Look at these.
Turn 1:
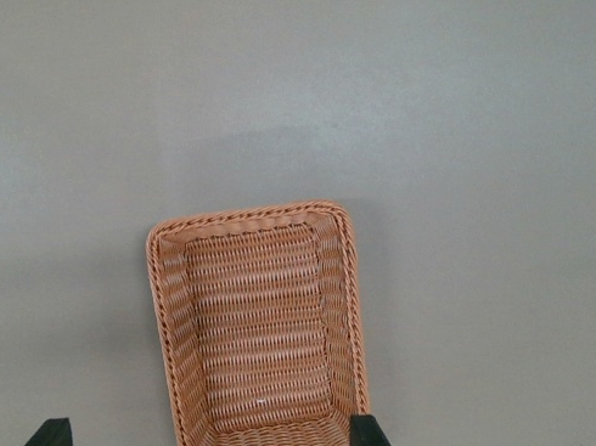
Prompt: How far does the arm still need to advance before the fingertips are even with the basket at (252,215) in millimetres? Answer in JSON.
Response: {"estimate_mm": 416}

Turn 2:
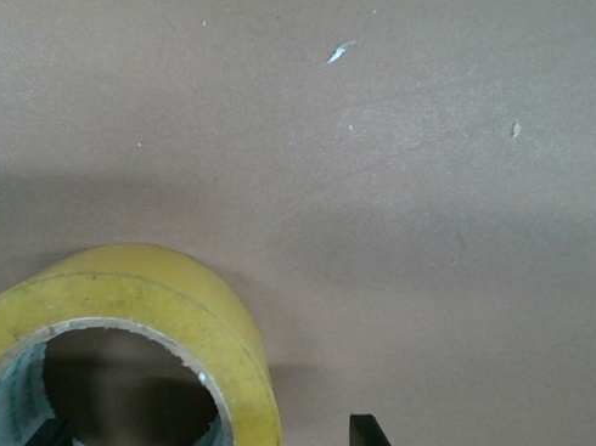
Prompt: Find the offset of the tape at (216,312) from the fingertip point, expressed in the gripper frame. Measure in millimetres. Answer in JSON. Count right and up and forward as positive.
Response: {"right_mm": 3, "up_mm": 46, "forward_mm": -25}

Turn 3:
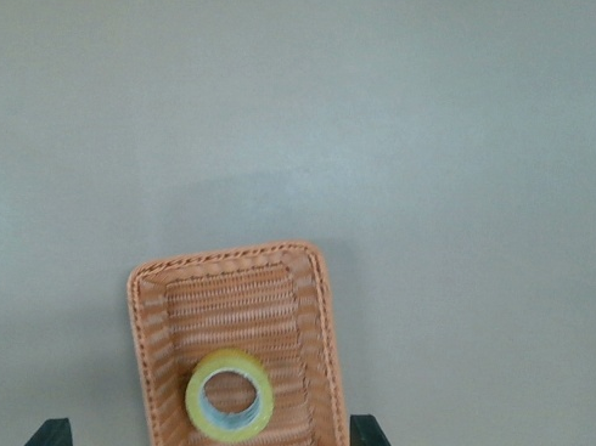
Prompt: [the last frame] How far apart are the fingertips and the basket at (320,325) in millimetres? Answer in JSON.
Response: {"estimate_mm": 433}

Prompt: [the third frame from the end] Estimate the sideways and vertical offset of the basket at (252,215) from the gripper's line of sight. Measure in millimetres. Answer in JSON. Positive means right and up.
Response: {"right_mm": 26, "up_mm": 58}

